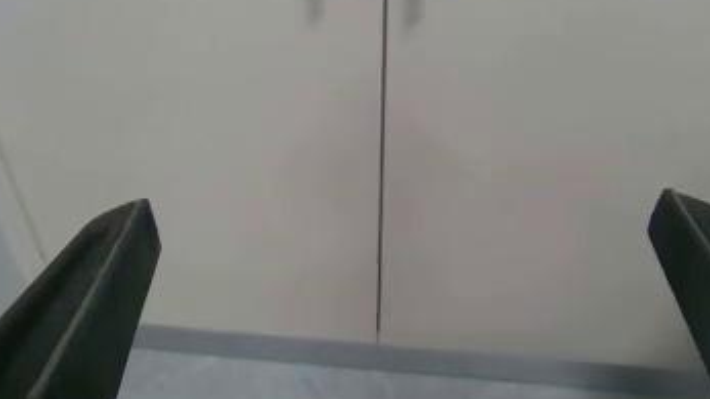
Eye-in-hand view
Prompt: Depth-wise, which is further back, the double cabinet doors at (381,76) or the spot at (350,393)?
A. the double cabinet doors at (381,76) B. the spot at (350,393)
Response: B

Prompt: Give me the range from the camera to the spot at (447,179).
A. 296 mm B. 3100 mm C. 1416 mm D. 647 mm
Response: D

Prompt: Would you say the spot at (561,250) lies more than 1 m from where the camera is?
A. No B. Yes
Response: A

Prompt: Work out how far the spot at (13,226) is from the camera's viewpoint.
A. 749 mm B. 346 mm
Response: A

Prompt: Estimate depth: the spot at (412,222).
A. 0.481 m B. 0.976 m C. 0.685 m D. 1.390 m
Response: C

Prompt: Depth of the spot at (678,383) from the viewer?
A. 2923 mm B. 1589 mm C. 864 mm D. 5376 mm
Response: C

